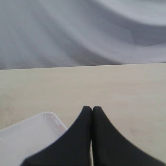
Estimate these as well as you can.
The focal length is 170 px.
Which direction, left or right, aligns the end effector with the tray near 19,132? -> Left.
Measured only along the gripper's pointing direction, how far away from the fingertips is the tray near 19,132, in millimetres? -> 227 mm.
